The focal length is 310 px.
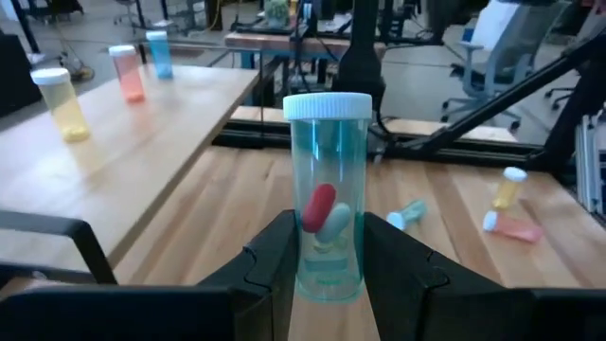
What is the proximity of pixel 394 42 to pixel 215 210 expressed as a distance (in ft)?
4.612

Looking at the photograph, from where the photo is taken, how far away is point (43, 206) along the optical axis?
207 mm

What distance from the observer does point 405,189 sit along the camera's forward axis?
0.482 metres

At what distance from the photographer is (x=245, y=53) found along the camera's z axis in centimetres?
152.6

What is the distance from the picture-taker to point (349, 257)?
0.313ft

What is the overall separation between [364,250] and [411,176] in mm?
448

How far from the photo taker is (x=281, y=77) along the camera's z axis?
253.1 centimetres

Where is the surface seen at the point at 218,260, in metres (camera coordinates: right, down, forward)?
(-0.100, 0.102, 0.353)

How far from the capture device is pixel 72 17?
15.429ft

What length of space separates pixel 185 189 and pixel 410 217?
0.328 meters

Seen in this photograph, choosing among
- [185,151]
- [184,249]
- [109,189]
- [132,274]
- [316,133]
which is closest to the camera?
[316,133]

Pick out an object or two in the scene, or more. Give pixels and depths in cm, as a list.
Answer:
- teal bottle [328,194]: 9.2 cm

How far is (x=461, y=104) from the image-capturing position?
2.729 meters

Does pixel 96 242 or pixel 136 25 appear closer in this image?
pixel 96 242

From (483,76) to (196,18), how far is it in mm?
4400

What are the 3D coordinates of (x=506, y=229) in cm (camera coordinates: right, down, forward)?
(26.7, 7.5, 40.4)

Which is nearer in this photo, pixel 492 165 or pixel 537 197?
pixel 537 197

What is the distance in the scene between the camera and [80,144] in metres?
0.280
